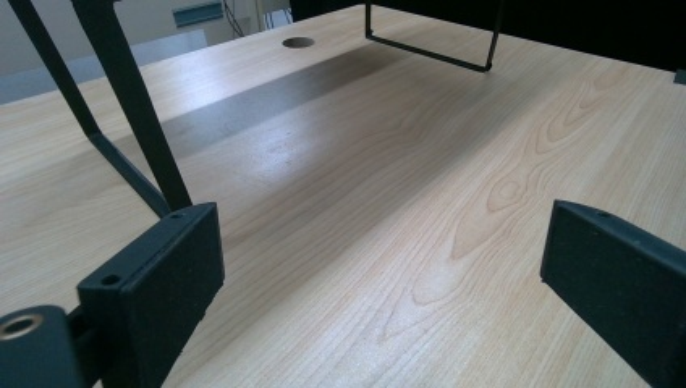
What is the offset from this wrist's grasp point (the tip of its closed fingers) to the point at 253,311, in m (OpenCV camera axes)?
(-0.066, 0.065, 0.105)

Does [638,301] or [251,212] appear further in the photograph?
[251,212]

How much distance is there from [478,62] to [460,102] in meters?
0.149

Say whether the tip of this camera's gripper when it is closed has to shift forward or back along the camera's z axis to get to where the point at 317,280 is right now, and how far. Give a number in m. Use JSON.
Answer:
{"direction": "forward", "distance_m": 0.124}

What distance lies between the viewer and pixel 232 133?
15.04 inches

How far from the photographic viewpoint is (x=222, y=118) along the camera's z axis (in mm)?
407

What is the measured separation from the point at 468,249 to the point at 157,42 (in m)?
1.529

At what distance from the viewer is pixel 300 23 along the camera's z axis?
0.696m

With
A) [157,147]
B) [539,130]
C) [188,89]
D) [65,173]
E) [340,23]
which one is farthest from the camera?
[340,23]

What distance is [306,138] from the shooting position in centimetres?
37.6

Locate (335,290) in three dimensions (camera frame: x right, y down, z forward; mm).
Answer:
(-5, 63, 232)

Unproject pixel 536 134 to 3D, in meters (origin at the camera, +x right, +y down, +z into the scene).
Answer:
(0.210, -0.065, 0.379)

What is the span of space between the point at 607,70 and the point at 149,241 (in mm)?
639

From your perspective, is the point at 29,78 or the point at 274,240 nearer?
the point at 274,240

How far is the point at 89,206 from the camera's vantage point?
290 millimetres

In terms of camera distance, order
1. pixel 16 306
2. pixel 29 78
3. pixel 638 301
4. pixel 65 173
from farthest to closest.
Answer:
pixel 29 78, pixel 65 173, pixel 16 306, pixel 638 301

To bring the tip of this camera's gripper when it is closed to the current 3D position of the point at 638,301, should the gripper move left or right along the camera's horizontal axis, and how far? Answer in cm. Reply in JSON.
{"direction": "right", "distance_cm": 5.1}

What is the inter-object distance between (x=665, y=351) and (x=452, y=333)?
0.505 ft

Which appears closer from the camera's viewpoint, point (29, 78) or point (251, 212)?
point (251, 212)

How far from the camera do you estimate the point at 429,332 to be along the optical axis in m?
0.211

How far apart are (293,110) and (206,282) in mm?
359

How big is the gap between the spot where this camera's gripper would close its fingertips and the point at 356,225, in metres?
0.165

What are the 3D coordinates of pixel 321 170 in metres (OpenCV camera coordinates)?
(-0.021, -0.023, 0.333)

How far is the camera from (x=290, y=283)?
23.5 centimetres

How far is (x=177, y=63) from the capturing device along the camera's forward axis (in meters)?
0.534

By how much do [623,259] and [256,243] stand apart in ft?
0.745

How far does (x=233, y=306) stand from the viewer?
221 millimetres
